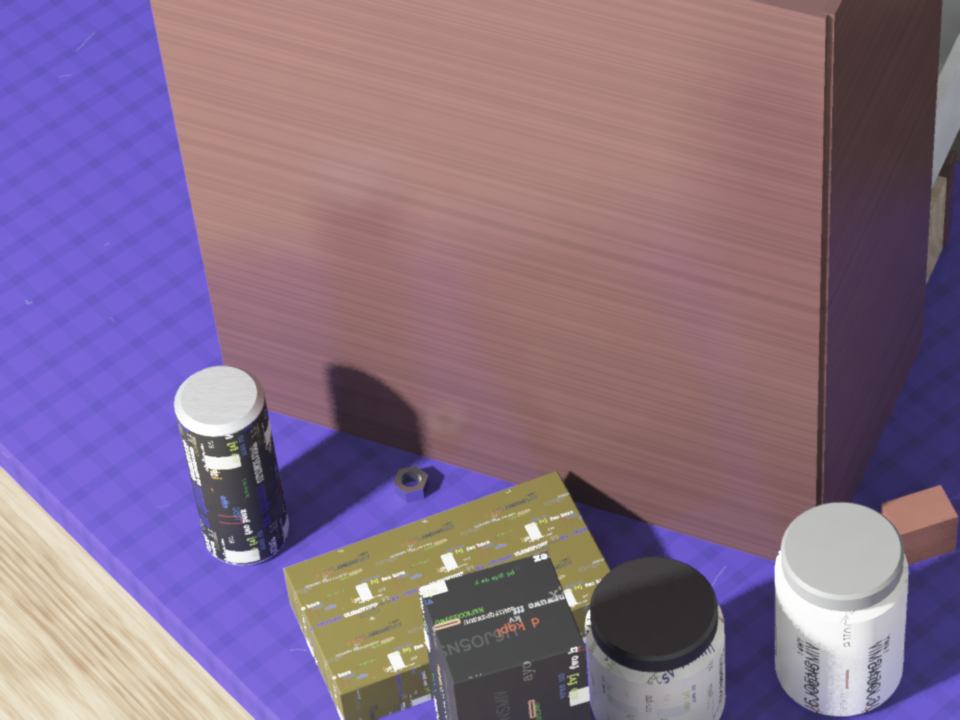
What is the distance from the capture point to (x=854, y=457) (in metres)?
1.888

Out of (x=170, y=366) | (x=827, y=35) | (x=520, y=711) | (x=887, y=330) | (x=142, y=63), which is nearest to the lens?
(x=827, y=35)

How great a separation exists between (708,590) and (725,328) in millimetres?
148

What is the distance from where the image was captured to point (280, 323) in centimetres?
192.1

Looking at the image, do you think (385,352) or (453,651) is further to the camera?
(385,352)

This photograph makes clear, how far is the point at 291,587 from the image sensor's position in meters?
1.860

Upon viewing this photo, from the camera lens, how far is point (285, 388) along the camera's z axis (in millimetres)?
1971

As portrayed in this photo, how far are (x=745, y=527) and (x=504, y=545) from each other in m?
0.145

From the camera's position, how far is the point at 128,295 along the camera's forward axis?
207.0cm

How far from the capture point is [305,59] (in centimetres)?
172.5

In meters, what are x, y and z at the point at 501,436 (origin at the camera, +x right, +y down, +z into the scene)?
(0.013, 0.047, 1.913)

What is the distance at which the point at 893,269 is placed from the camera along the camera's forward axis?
1.845m

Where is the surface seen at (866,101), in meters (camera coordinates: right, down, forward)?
(0.204, -0.137, 1.658)

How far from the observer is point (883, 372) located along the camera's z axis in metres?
1.901

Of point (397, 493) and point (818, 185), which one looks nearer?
point (818, 185)

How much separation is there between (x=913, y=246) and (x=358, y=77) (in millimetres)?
376

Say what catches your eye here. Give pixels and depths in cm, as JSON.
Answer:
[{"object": "block", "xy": [924, 523], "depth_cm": 186.2}, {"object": "can", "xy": [232, 464], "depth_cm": 183.9}]

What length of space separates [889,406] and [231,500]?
16.31 inches
